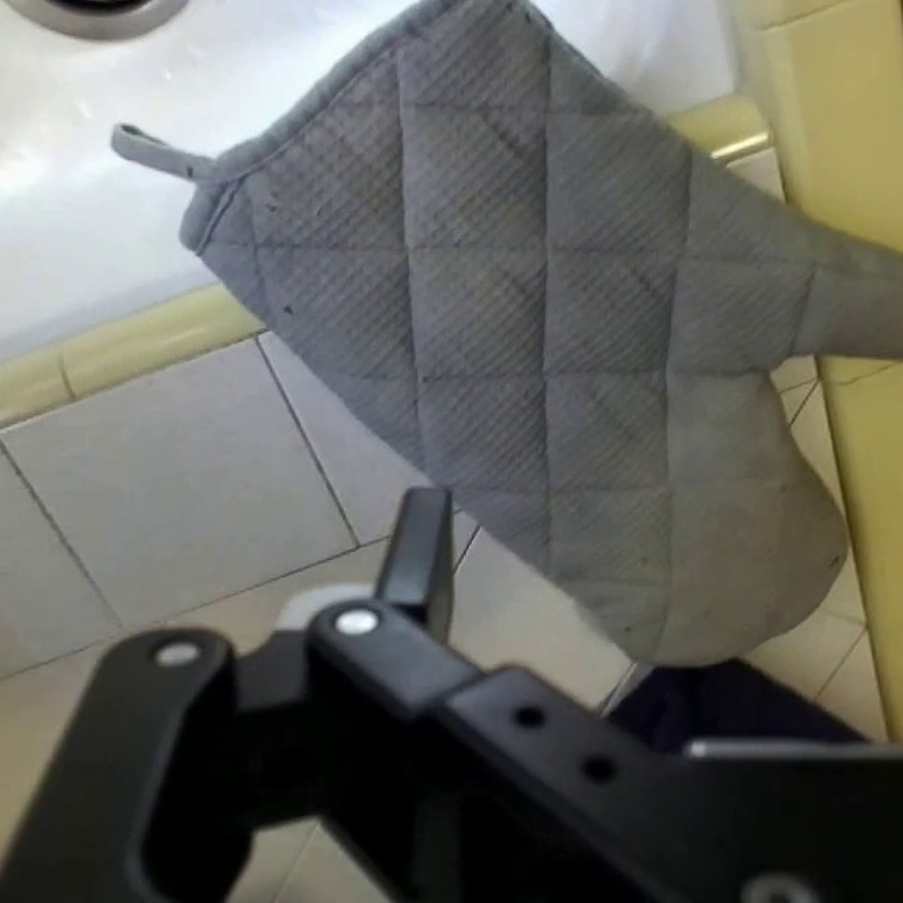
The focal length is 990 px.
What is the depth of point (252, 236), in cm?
33.4
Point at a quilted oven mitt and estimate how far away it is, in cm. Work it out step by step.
Pixel: (538, 326)
Opposite edges: (390, 448), (683, 136)
Apparent span = √((683 − 390)² + (448 − 136)²) = 428 px
Physical span ≈ 15.6 cm
Distance = focal length × physical span / apparent span = 990 × 15.6 / 428 = 36.1 cm
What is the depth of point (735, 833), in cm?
7.5
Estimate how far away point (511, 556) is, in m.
0.45
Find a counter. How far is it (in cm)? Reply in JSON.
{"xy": [181, 487], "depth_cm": 40.8}
